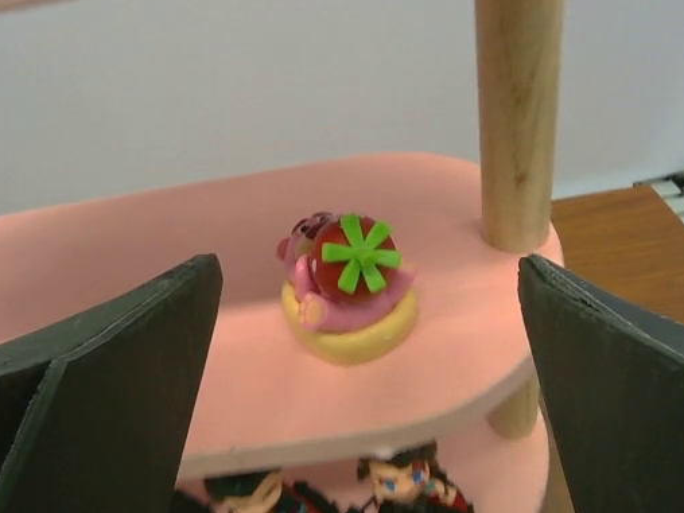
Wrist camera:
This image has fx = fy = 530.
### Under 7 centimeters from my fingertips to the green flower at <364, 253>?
Yes.

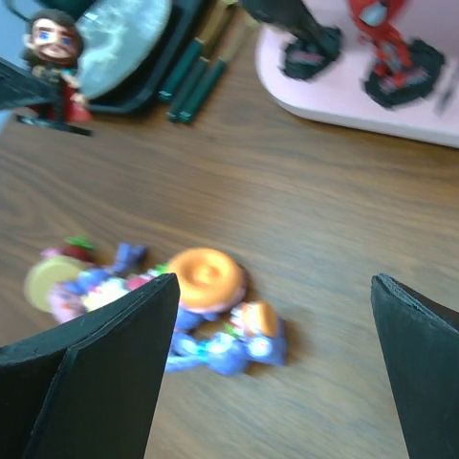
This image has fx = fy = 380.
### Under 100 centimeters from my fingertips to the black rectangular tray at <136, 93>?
Yes.

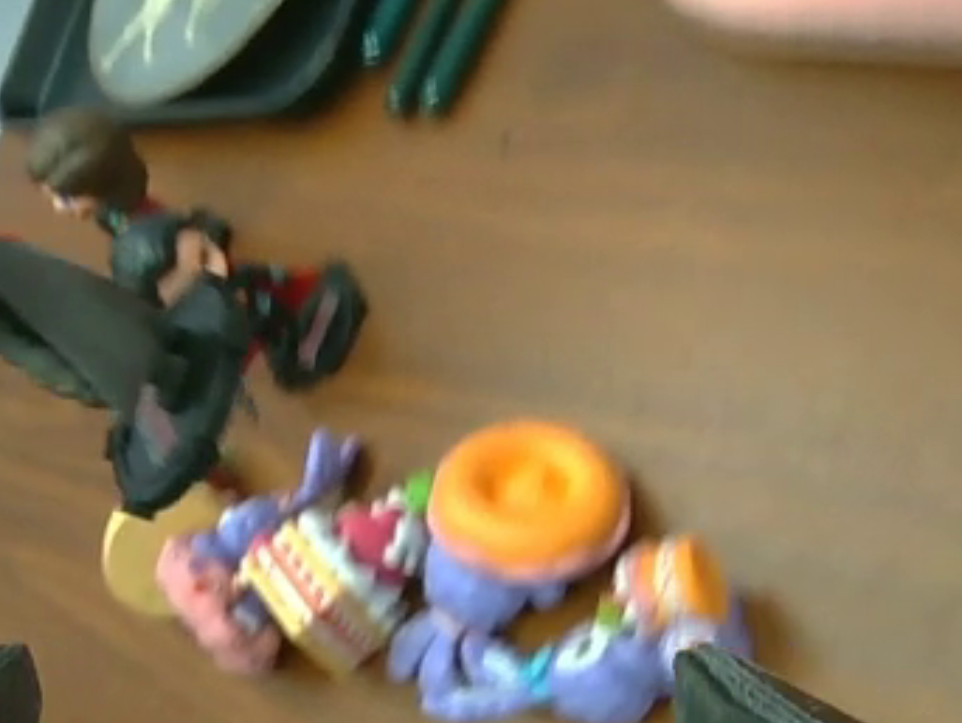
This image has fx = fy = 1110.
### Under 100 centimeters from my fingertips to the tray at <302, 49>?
Yes.

